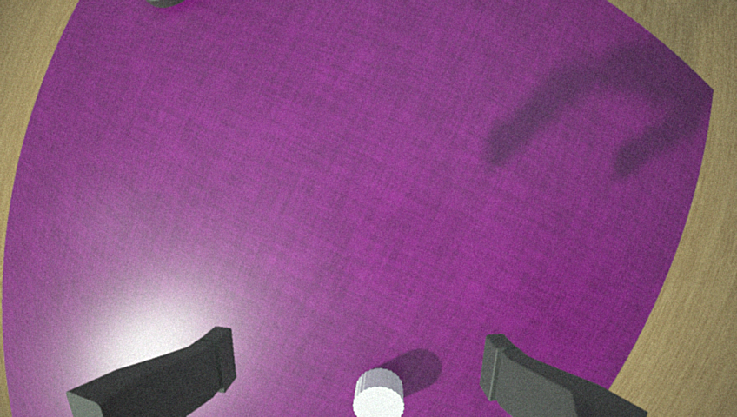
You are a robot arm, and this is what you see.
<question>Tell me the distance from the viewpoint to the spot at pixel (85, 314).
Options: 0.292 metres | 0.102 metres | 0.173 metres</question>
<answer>0.292 metres</answer>
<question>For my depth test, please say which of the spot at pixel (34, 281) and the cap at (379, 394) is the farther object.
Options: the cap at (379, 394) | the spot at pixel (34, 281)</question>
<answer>the spot at pixel (34, 281)</answer>
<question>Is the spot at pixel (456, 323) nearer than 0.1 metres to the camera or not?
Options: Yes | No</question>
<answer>No</answer>
